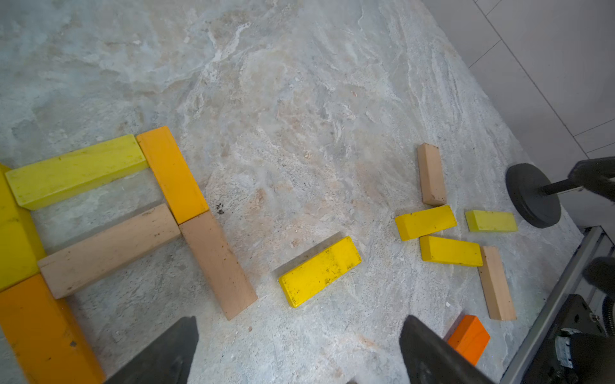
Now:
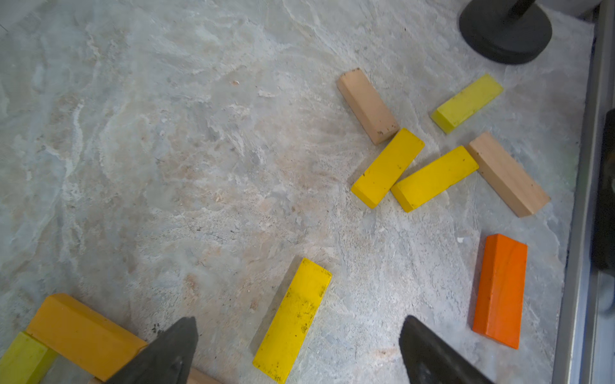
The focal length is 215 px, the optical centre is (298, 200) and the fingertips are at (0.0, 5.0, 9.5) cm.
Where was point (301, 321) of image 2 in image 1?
[327, 275]
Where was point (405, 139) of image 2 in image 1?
[446, 212]
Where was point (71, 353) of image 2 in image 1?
[160, 176]
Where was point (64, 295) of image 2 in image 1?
[172, 135]
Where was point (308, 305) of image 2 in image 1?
[336, 268]
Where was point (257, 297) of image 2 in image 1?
[300, 239]
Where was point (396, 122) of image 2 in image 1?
[445, 198]
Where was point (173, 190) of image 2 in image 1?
[279, 127]
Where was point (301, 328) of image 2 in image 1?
[325, 279]
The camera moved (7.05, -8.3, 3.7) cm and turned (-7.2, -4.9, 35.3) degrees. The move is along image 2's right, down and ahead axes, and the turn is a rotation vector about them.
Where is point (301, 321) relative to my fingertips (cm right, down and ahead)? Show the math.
In image 1: (327, 275)
Lens distortion: small
With the camera's turn undone = (327, 275) rotated by (7.2, 4.9, -35.3) degrees = (374, 213)
Shift in y = 213 - 321 = -108 px
Pixels from centre = 213 - 200 = 13 px
Depth = (focal length * move down - pixels from centre * move ahead) / shift = (215 * (-8.3) - 13 * 3.7) / (-108) = (-1784.5 - 48.1) / (-108) = -1832.6 / (-108) = 17.0 cm
Right of the camera ~ 0.2 cm
Down from the camera ~ 9.0 cm
From the fingertips = (right, down, depth) - fingertips = (0.2, 9.0, 17.0) - (0.0, 5.0, 9.5) = (0.2, 4.0, 7.5) cm
Would closing now pinch that exact spot? no
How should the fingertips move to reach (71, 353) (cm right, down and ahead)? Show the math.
In image 1: (160, 176)
Lens distortion: small, but non-square pixels can throw off triangulation
Depth ~ 16.4 cm
Right of the camera ~ -17.5 cm
Down from the camera ~ 11.0 cm
From the fingertips = (right, down, depth) - fingertips = (-17.5, 11.0, 16.4) - (0.0, 5.0, 9.5) = (-17.5, 6.0, 6.9) cm
Would closing now pinch that exact spot? no
